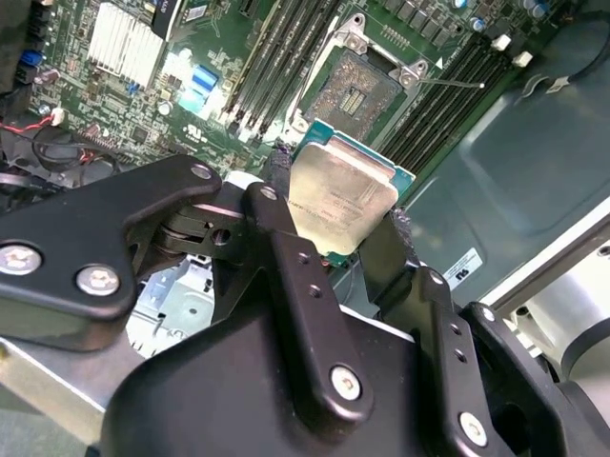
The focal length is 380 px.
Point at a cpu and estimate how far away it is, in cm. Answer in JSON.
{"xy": [339, 194], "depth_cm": 14.3}
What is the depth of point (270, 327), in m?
0.07
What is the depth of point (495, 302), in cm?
19.3
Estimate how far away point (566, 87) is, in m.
0.23
